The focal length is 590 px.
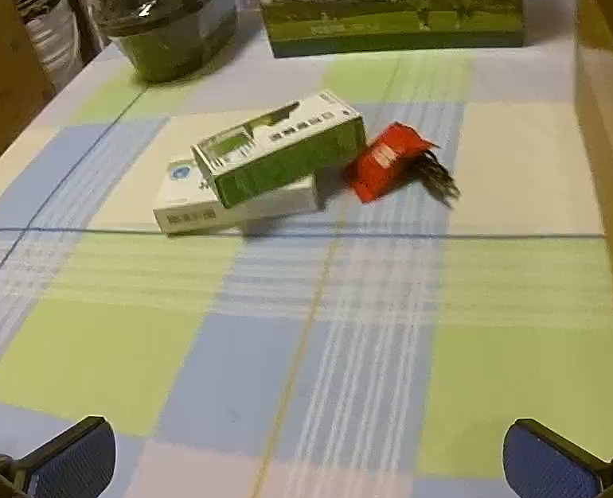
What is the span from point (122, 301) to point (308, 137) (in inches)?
6.85

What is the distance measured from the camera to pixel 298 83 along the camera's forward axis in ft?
1.943

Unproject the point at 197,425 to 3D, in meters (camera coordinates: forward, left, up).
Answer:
(0.316, 0.060, -0.097)

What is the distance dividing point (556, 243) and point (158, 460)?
0.909 feet

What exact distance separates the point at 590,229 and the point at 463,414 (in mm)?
165

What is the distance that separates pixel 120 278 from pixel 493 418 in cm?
28.0

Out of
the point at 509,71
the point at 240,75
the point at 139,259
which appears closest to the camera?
the point at 139,259

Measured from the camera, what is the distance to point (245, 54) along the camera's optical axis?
0.673m

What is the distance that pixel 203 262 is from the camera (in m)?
0.420

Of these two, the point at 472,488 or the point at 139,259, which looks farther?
the point at 139,259

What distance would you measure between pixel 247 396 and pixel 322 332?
0.059 m

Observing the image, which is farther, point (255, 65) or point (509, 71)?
point (255, 65)

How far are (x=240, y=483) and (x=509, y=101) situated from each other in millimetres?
391

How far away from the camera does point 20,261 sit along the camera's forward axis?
469 mm

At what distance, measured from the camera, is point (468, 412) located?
0.289 m

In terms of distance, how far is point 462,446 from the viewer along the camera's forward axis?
0.275 meters

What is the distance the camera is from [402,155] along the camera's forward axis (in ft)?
1.383

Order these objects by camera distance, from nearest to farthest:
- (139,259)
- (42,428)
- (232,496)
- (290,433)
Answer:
(232,496)
(290,433)
(42,428)
(139,259)

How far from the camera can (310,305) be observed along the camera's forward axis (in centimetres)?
36.9

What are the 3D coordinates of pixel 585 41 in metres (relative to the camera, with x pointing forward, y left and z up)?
(0.381, -0.201, 0.152)

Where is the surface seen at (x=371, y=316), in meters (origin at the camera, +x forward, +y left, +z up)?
(0.352, -0.038, -0.040)

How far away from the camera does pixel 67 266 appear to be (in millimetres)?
448

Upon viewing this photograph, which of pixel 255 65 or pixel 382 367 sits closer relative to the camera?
pixel 382 367
